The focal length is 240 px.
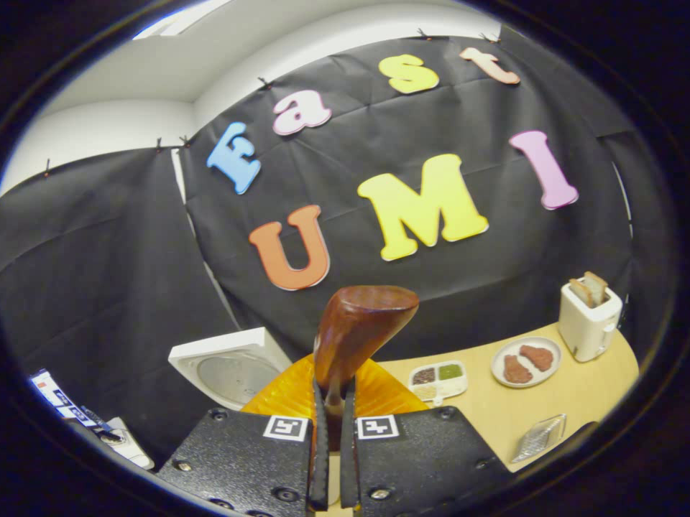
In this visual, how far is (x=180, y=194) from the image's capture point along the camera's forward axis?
80.5 cm

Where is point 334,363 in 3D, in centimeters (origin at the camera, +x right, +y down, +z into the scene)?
(-0.4, 4.9, 8.6)

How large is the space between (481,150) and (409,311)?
793 millimetres

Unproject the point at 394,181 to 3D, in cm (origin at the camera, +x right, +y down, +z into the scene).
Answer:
(16.4, -28.2, 69.9)

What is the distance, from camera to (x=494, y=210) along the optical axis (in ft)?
1.961

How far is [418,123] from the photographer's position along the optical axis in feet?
2.096

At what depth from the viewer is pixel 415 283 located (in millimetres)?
712

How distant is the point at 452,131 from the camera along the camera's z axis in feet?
1.995

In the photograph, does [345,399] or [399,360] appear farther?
[399,360]

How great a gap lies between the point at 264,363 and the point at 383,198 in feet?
2.058

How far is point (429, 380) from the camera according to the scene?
520 millimetres

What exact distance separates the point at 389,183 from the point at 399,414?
2.416 feet

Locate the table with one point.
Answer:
(515,416)

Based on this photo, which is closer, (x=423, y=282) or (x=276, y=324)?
(x=423, y=282)

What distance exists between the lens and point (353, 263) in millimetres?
769

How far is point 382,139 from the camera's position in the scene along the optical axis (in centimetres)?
68.7

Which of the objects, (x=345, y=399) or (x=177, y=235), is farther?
(x=177, y=235)

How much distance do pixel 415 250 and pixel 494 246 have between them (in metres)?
0.259
